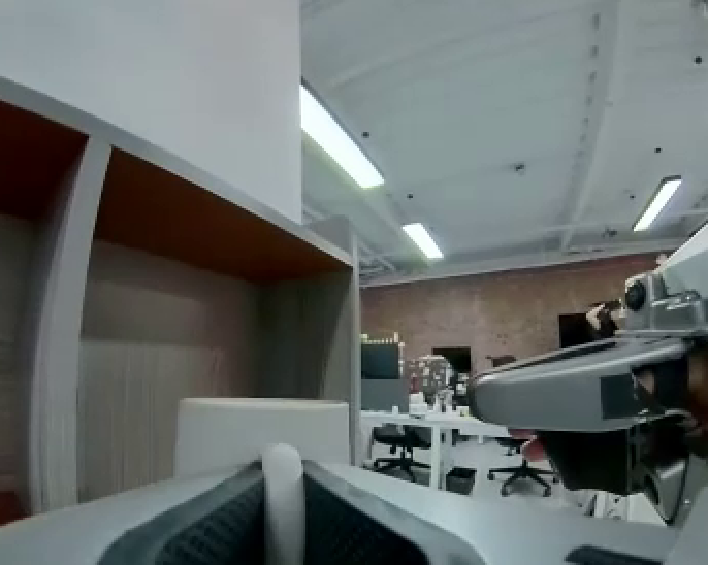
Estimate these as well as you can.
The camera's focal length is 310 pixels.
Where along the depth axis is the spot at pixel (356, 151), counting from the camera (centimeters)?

About 193 cm.

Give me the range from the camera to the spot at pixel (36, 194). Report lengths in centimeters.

It's about 12 cm away.

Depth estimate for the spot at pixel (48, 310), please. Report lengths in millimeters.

I'd estimate 82 mm.

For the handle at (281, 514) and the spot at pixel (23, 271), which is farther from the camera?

That's the spot at pixel (23, 271).

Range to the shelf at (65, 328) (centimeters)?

Approximately 8 cm.

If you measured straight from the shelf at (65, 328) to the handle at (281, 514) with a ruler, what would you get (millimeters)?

Roughly 106 mm.

